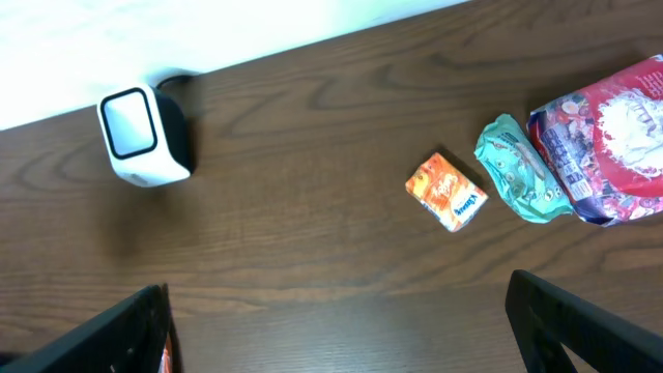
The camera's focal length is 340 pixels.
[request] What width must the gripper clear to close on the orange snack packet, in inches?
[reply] Approximately 2.0 inches.
